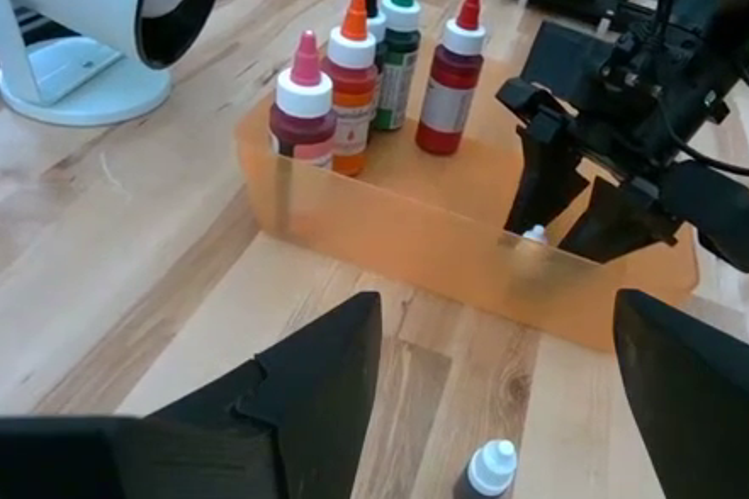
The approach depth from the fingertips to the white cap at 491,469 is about 7.0 cm.
